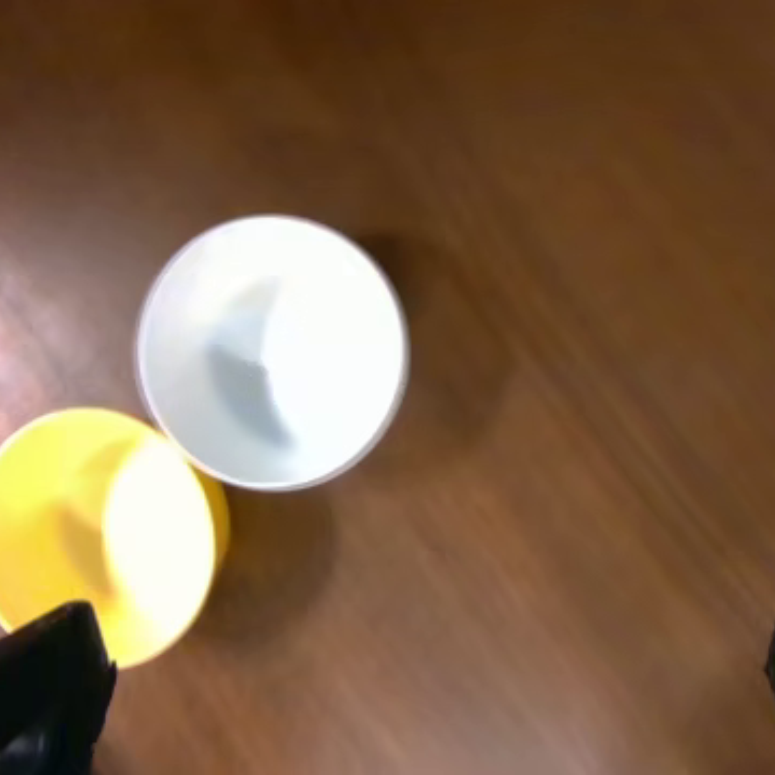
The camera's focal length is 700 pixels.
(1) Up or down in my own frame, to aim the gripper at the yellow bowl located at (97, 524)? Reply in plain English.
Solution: In the gripper's own frame, the vertical direction toward the yellow bowl located at (97, 524) is down.
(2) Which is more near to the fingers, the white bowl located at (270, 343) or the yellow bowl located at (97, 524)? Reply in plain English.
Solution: The jaws are nearer to one of the white bowl located at (270, 343) and the yellow bowl located at (97, 524), namely the white bowl.
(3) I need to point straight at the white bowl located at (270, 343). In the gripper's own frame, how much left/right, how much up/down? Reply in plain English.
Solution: Aligning the claw with the white bowl located at (270, 343) in the gripper frame takes 3.5 inches to the left and 2.4 inches down.
